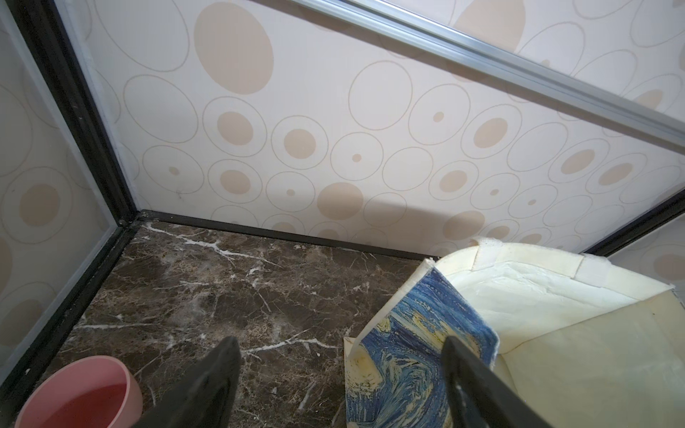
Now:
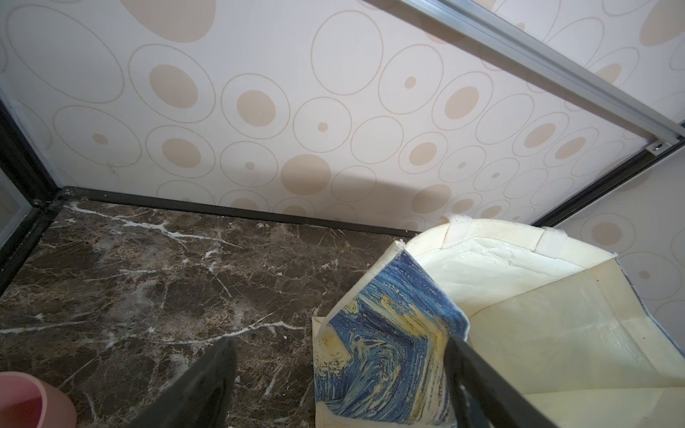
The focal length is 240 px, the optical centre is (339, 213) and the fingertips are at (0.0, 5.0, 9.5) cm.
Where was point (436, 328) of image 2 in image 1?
[469, 345]
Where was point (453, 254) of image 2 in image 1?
[485, 278]
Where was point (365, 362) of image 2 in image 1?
[397, 383]
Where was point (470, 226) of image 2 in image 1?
[501, 249]
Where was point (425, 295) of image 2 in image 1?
[456, 311]
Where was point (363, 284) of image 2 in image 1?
[395, 301]
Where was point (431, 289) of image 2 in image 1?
[461, 305]
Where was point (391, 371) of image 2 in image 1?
[423, 390]
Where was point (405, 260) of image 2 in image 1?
[435, 278]
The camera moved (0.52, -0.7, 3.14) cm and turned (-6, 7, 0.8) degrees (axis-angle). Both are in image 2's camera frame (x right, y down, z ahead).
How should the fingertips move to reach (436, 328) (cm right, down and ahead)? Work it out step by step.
In image 1: (469, 345)
Lens distortion: small
With the camera's turn undone = (469, 345) rotated by (6, -7, -0.8) degrees = (430, 306)
Disparity in y = 306 - 328 = -22 px
Pixels from centre = 306 - 213 = 93 px
Depth = (focal length · move down - pixels from centre · move ahead) / disparity = (240 · (-0.7) - 93 · 3.14) / (-22) = (-168 - 292.02) / (-22) = -460.02 / (-22) = 20.9 cm
Right of the camera ≈ 8.5 cm
Down from the camera ≈ 9.4 cm
From the fingertips = (right, down, depth) - fingertips = (8.5, 9.4, 20.9) - (0.0, 5.0, 9.5) = (8.5, 4.4, 11.4) cm
Between the fingers? no
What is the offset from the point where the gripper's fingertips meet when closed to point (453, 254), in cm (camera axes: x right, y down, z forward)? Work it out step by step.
In image 1: (485, 278)
Lens distortion: small
With the camera's turn undone = (485, 278) rotated by (6, -7, -0.8) degrees = (446, 247)
Disparity in x = 446 - 453 = -7 px, too small to triangulate
Depth by eye ≈ 29.5 cm
Right of the camera ≈ 14.0 cm
Down from the camera ≈ 4.7 cm
From the fingertips = (right, down, depth) - fingertips = (14.0, 4.7, 29.5) - (0.0, 5.0, 9.5) = (14.0, -0.3, 20.0) cm
Between the fingers? no
